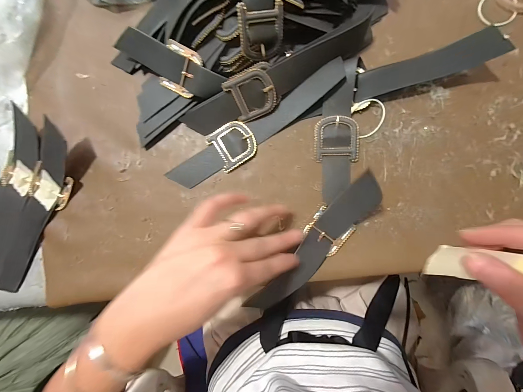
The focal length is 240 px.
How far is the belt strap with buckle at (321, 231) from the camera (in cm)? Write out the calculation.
Opposite edges: (375, 176), (249, 307)
True size ≈ 20.5 cm
Apparent size = √((375 - 249)² + (307 - 176)²) = 182 px
Distance from the camera = focal length · true size / apparent size = 240 · 20.5 / 182 = 27.0 cm
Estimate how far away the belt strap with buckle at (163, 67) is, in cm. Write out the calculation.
Opposite edges: (119, 37), (219, 91)
True size ≈ 12.7 cm
Apparent size = √((219 - 119)² + (91 - 37)²) = 114 px
Distance from the camera = focal length · true size / apparent size = 240 · 12.7 / 114 = 26.7 cm
